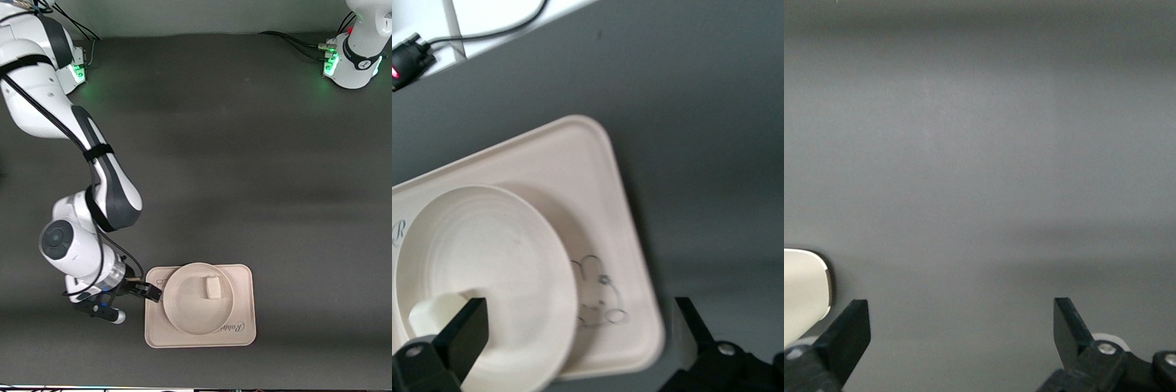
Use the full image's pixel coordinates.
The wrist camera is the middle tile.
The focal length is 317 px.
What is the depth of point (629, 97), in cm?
27.4
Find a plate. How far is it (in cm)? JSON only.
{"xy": [486, 245], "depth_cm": 31.7}
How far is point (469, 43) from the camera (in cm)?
33.8
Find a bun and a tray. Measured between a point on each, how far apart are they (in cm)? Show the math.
Bun: at (434, 314), depth ≈ 32.0 cm
Tray: at (601, 188), depth ≈ 27.9 cm
Offset across the image ≈ 21.3 cm
Depth offset = 32.0 − 27.9 = 4.1 cm
Total distance = √(offset across the image² + depth offset²) = √(21.3² + 4.1²) = 21.7 cm
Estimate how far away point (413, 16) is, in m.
0.362
